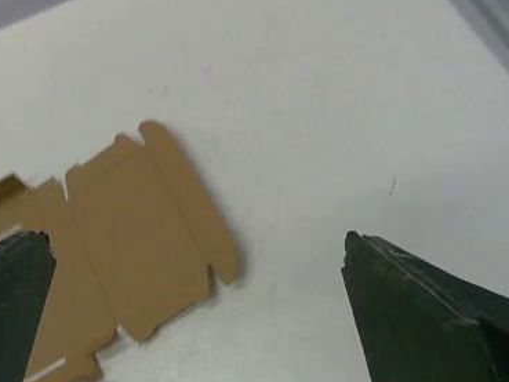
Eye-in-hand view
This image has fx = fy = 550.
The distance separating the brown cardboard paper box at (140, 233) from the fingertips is 28 cm.
